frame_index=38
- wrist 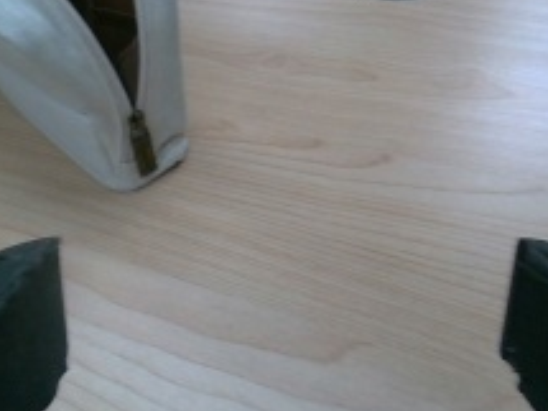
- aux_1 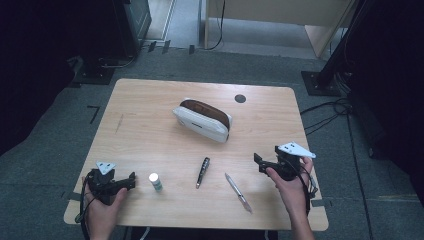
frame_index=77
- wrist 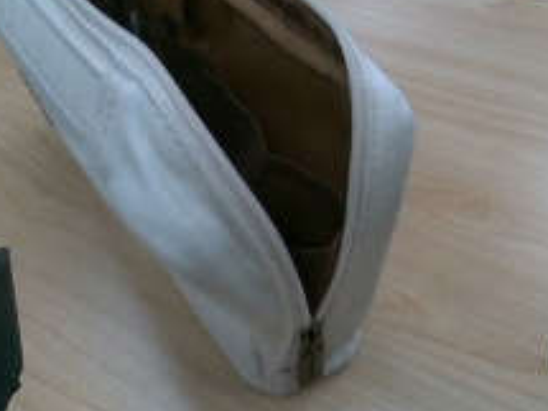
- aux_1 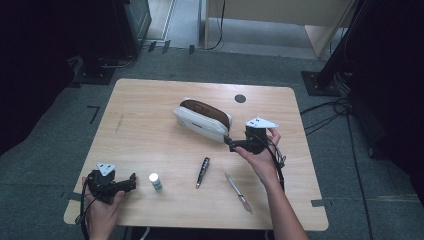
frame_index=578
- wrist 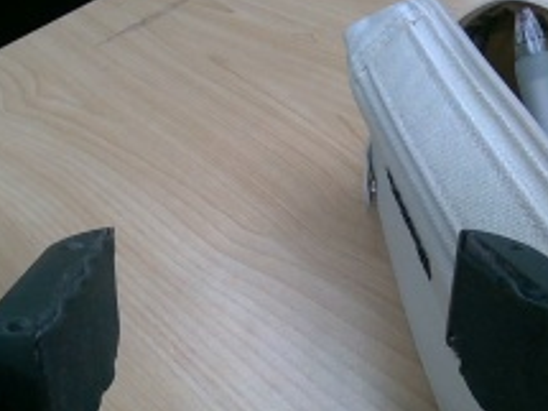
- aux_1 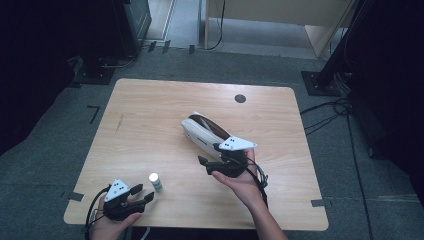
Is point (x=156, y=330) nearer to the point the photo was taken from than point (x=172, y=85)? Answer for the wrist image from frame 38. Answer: Yes.
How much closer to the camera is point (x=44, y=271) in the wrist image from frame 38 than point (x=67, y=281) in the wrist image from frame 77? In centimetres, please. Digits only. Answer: 14.7
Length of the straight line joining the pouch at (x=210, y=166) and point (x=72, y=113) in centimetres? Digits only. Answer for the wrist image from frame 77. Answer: 5.0
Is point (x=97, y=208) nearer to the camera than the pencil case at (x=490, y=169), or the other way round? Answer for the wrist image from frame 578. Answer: pencil case at (x=490, y=169)
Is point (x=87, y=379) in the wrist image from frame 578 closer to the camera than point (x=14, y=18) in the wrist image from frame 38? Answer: Yes.
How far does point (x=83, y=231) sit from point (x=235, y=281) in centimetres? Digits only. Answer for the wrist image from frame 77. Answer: 13.3
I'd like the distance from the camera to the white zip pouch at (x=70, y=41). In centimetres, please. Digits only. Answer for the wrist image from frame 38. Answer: 20.8
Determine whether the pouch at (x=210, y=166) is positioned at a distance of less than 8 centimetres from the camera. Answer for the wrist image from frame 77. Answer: No.
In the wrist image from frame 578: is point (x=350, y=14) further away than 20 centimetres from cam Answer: Yes.
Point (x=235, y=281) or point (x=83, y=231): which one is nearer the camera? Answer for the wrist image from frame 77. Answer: point (x=235, y=281)
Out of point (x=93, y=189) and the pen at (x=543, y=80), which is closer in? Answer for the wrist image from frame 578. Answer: pen at (x=543, y=80)
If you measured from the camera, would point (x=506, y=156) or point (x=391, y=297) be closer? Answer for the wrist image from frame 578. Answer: point (x=506, y=156)
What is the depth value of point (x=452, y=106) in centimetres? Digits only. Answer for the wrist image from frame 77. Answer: 29.2
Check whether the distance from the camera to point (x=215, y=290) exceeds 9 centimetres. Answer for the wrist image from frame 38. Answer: Yes.
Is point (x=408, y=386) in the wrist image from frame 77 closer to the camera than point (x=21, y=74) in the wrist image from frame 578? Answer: Yes.
